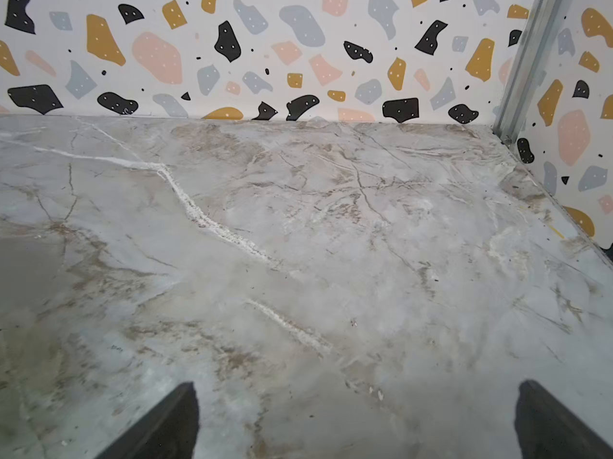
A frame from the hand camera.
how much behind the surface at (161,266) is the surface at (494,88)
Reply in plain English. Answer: The front-to-back separation from the surface at (161,266) back to the surface at (494,88) is 17.3 cm.
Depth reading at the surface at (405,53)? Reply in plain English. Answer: The z-distance from the camera to the surface at (405,53) is 41.9 cm.
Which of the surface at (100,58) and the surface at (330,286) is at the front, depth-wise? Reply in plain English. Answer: Of the surface at (330,286) and the surface at (100,58), the one nearer the lens is the surface at (330,286).
